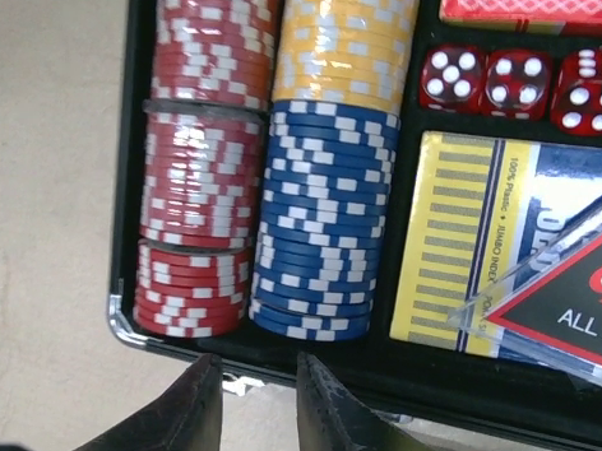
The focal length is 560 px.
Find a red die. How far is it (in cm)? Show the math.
Position in the image: (597, 74)
Edge pixels: (584, 134), (601, 48)
Apparent size = √((601 − 584)² + (134 − 48)²) = 88 px
Actual size ≈ 2.4 cm
Depth = focal length × actual size / apparent size = 560 × 2.4 / 88 = 15.3 cm
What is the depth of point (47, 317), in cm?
26.0
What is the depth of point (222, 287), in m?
0.18
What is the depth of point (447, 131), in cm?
16.6
